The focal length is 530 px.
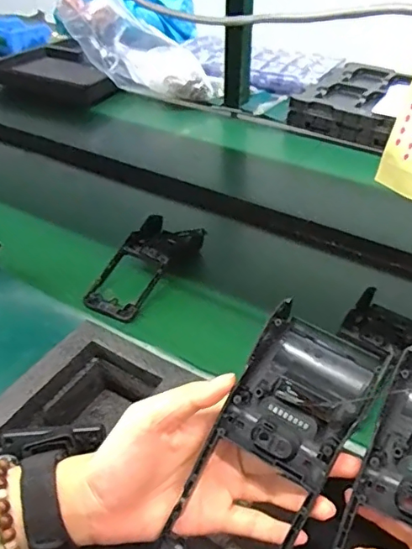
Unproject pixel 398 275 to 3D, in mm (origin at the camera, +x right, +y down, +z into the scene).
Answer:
(252, 2, 689)

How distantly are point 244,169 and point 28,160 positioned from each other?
42.1 cm

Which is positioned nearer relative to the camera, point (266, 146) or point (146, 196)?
point (146, 196)

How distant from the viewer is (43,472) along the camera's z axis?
320mm

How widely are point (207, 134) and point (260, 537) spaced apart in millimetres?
954

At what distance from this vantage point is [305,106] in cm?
103.0

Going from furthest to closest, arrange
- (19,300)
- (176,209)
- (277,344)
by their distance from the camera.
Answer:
(176,209)
(19,300)
(277,344)

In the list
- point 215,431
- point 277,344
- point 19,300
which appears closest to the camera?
point 215,431

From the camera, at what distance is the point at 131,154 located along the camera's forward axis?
1.182 m

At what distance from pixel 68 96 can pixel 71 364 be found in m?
0.884

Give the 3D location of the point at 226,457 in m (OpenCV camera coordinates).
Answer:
(0.013, 0.117, 0.329)

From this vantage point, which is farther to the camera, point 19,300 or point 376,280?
point 376,280

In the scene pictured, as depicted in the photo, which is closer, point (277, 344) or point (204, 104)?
point (277, 344)

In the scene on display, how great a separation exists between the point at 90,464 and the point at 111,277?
1.319 ft

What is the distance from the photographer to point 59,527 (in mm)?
310

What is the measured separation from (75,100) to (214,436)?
40.94 inches

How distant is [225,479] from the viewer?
329mm

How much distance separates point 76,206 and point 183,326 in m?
0.380

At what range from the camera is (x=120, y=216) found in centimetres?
90.0

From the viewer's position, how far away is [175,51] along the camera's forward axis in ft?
3.954

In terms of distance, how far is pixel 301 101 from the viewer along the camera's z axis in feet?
3.368

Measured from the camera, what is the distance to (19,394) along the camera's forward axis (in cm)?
43.2

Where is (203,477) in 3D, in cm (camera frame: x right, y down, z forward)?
(-0.1, 12.9, 32.9)
